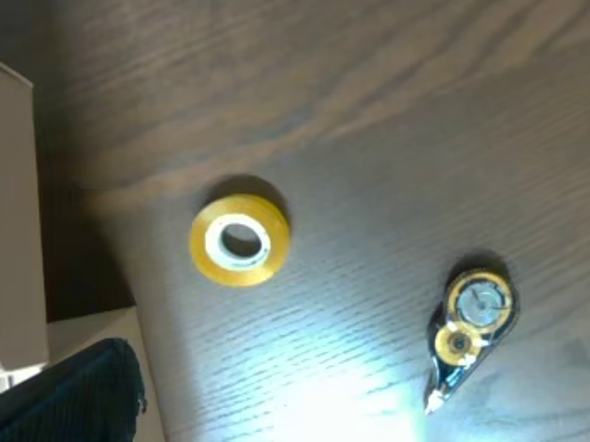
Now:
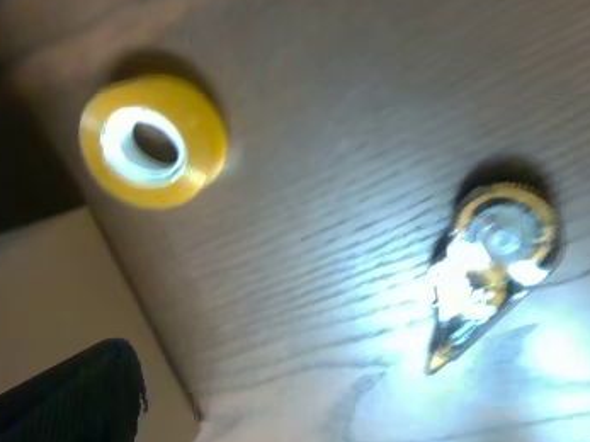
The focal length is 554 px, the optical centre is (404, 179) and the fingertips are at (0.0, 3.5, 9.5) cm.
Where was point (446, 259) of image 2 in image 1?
[441, 323]
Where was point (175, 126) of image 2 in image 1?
[263, 227]
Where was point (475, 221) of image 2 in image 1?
[461, 295]
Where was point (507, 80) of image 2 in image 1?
[481, 203]
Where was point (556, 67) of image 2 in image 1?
[510, 195]
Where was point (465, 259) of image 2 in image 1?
[454, 323]
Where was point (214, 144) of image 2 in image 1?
[283, 242]
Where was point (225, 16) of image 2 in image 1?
[300, 157]
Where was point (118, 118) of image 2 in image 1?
[221, 220]
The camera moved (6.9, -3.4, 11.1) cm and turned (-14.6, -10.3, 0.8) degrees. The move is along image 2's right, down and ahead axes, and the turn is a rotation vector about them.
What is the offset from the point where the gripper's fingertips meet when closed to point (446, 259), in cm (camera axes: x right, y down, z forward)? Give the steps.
In image 1: (441, 323)
Lens distortion: small
With the camera's turn undone = (441, 323) rotated by (14.6, 10.3, -0.8) degrees = (542, 179)
Disparity in x = 542 - 446 = 96 px
Pixels from centre = 542 - 404 = 138 px
Depth = (focal length * move right - pixels from centre * move ahead) / disparity = (554 * 6.9 - 138 * 11.1) / 96 = (3822.6 - 1531.8) / 96 = 2290.8 / 96 = 23.9 cm
Right of the camera = (x - centre x) * depth / focal length = (446 - 404) * 23.9 / 554 = 1.8 cm
Down from the camera = (y - centre y) * depth / focal length = (259 - 179) * 23.9 / 554 = 3.5 cm
From the fingertips = (right, down, depth) - fingertips = (1.8, 3.5, 23.9) - (0.0, 3.5, 9.5) = (1.8, 0.0, 14.4) cm
Between the fingers? no
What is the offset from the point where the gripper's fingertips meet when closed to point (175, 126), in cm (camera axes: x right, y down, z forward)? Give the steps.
In image 1: (263, 227)
Lens distortion: small
With the camera's turn undone = (263, 227) rotated by (14.6, 10.3, -0.8) degrees = (365, 86)
Disparity in x = 365 - 175 = 190 px
Pixels from centre = 365 - 404 = -39 px
Depth = (focal length * move right - pixels from centre * move ahead) / disparity = (554 * 6.9 - (-39) * 11.1) / 190 = (3822.6 - (-432.9)) / 190 = 4255.5 / 190 = 22.4 cm
Right of the camera = (x - centre x) * depth / focal length = (175 - 404) * 22.4 / 554 = -9.3 cm
Down from the camera = (y - centre y) * depth / focal length = (126 - 179) * 22.4 / 554 = -2.1 cm
From the fingertips = (right, down, depth) - fingertips = (-9.3, -2.1, 22.4) - (0.0, 3.5, 9.5) = (-9.3, -5.6, 12.9) cm
Between the fingers? no
